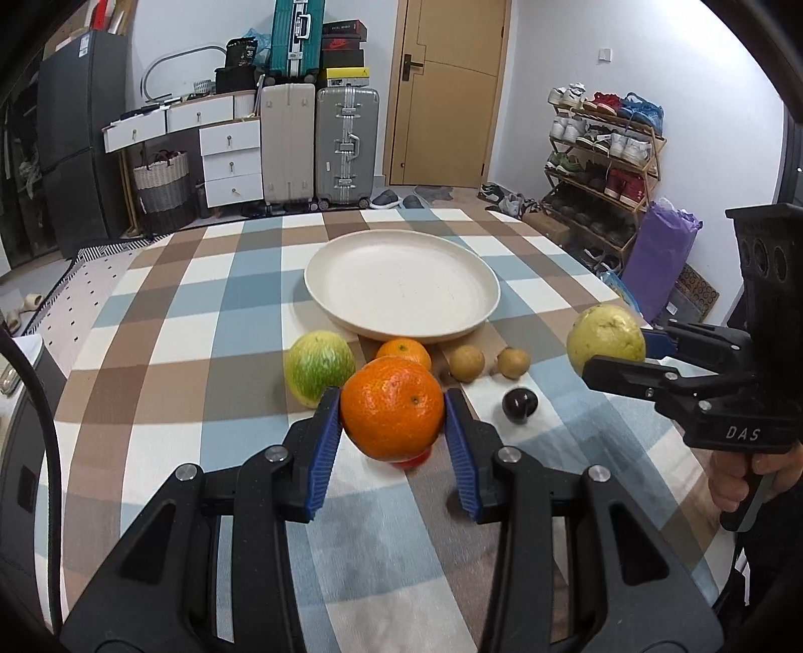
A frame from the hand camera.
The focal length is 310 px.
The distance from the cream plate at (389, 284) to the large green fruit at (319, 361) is 0.186 metres.
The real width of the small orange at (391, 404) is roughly 0.041 metres.
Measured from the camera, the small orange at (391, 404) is 0.111 metres away.
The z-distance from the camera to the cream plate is 0.375 metres.
